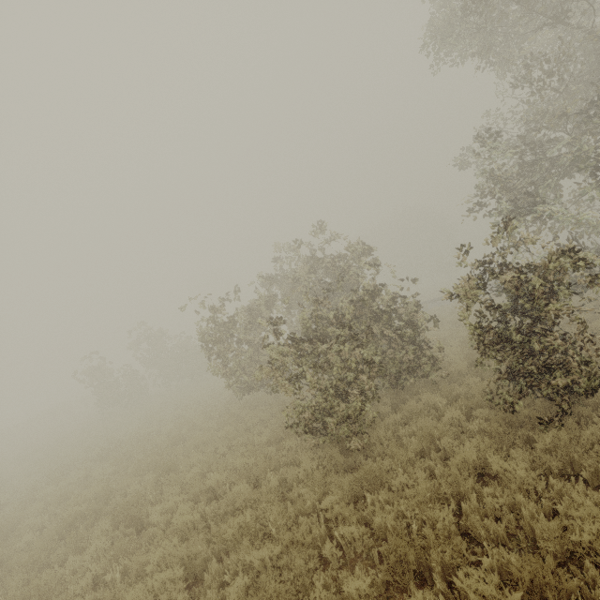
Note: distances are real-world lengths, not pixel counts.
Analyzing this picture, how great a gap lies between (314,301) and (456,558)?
252 inches

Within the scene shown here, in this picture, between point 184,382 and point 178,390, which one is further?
point 184,382

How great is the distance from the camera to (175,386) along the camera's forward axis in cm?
2883

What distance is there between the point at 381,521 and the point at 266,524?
2246 mm

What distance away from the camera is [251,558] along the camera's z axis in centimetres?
493

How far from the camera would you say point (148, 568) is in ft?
17.8

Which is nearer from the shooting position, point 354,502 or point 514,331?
point 514,331

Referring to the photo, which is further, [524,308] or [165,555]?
[524,308]

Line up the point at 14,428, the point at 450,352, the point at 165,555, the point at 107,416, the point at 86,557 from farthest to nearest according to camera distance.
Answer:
the point at 14,428
the point at 107,416
the point at 450,352
the point at 86,557
the point at 165,555

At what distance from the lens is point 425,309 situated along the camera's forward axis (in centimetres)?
2845

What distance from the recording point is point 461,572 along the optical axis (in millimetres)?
3820

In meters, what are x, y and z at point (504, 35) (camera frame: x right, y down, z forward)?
(7.32, -9.47, 10.73)

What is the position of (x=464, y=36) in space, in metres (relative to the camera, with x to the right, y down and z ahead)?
(5.52, -8.86, 10.07)

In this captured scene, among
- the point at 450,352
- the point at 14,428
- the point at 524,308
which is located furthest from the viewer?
the point at 14,428

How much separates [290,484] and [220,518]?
69.7 inches

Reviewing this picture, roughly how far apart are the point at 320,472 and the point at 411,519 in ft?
7.20

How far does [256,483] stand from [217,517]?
1201 millimetres

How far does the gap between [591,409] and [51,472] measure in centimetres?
1961

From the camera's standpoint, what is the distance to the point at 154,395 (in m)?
28.7

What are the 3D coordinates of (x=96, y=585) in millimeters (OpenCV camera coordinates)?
(-4269, 5977, 6281)

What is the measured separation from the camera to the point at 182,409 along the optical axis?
63.4 feet

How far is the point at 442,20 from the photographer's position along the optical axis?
11.2m

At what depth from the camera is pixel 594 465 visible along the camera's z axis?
16.2 ft
